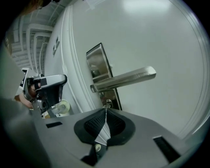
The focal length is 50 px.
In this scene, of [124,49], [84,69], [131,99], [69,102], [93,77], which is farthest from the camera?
[69,102]

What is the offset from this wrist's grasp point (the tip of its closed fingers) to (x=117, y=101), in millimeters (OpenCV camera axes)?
(47, 5, 47)

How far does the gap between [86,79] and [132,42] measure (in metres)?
0.198

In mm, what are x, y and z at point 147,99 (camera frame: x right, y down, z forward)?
(127, 47, 119)

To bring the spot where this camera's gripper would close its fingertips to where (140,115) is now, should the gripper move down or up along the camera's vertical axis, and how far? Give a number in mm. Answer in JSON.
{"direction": "down", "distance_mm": 62}

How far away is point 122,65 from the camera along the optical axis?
0.126 metres

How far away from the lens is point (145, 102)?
0.125 metres

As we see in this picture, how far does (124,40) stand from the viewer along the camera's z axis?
0.339 feet

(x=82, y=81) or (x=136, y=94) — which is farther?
(x=82, y=81)

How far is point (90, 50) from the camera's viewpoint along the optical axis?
151 millimetres

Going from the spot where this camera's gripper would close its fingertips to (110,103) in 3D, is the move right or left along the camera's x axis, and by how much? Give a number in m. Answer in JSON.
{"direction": "right", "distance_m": 0.025}

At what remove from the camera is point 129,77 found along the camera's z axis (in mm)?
69

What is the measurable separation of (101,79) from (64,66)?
0.230 metres

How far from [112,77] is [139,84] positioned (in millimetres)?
80

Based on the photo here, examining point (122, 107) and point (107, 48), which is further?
point (122, 107)

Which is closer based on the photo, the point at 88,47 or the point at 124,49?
the point at 124,49

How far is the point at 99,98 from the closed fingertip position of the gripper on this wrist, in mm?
91

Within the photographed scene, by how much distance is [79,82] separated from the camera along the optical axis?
0.215 metres

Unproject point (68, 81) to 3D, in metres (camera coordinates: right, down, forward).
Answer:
(-0.197, -0.013, 0.224)

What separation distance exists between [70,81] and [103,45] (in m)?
0.226

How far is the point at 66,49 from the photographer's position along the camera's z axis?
192mm

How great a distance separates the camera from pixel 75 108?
0.331m

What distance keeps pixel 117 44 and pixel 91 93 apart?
0.669ft

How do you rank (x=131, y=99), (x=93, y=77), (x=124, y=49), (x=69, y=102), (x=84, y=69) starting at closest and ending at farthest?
(x=124, y=49), (x=131, y=99), (x=93, y=77), (x=84, y=69), (x=69, y=102)

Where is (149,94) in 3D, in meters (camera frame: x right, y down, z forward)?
(0.126, 0.030, 0.115)

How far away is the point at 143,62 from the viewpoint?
0.102 m

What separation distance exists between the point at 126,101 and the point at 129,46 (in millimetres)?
160
